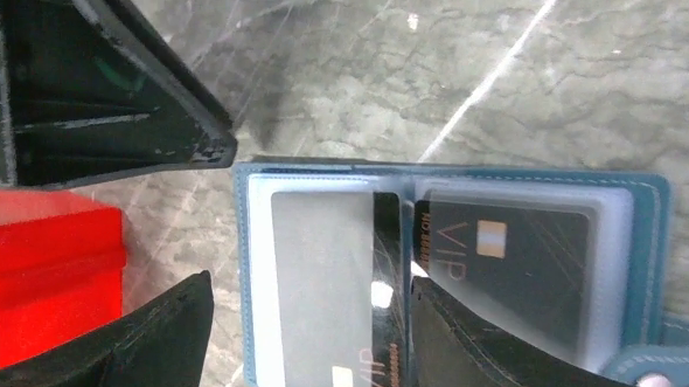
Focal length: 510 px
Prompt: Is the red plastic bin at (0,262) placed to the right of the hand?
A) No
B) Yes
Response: A

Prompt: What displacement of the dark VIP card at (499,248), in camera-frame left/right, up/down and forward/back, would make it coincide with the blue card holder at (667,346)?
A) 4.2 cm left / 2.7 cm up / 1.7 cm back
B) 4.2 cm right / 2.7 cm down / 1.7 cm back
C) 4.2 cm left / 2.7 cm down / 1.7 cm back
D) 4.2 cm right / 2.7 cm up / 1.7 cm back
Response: B

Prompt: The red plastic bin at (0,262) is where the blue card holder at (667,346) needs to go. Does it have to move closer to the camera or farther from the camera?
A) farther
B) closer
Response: A

